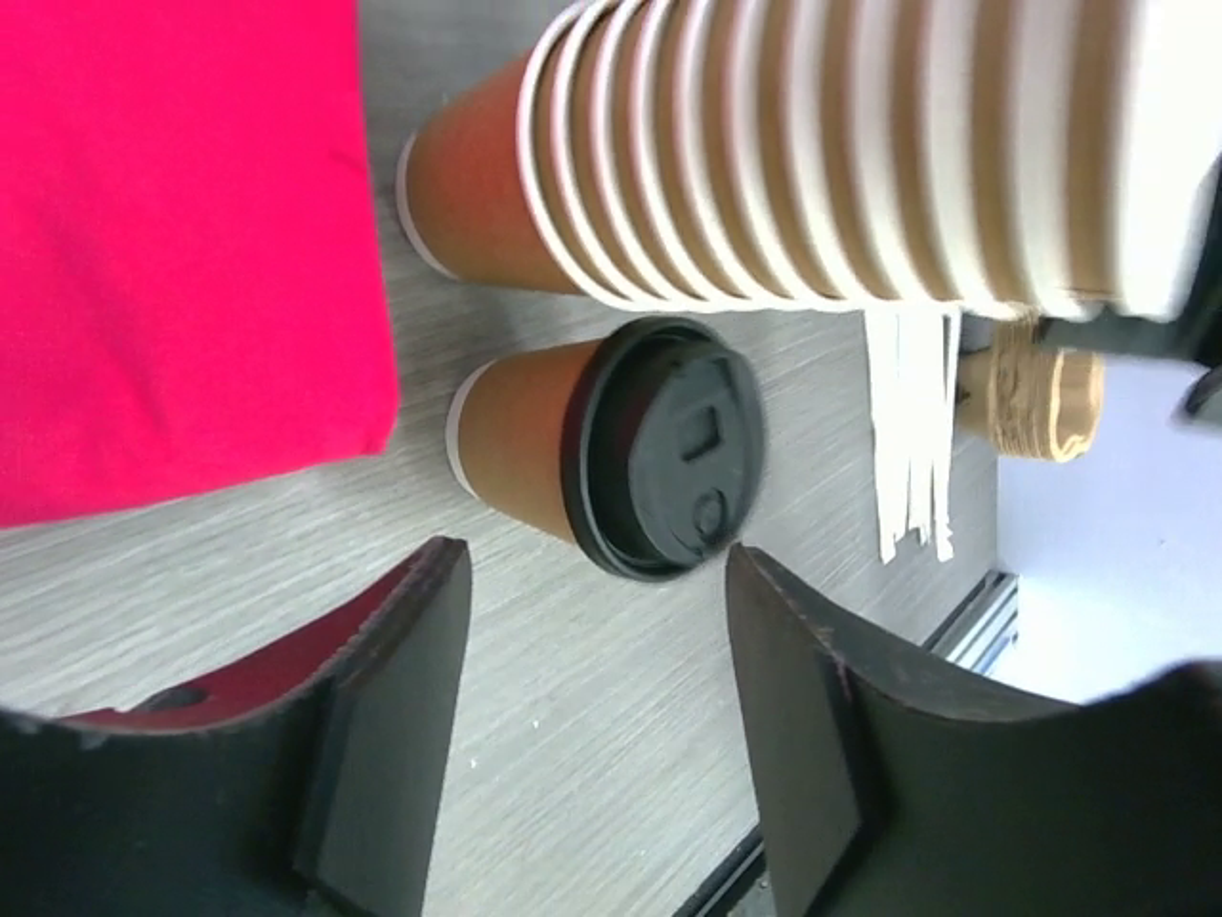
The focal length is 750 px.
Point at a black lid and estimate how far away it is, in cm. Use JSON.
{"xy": [663, 421], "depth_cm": 22.4}
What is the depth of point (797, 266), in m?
0.171
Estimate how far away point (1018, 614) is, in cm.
84.5
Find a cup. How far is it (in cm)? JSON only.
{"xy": [617, 444], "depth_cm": 21.9}
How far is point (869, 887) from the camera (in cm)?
7.4
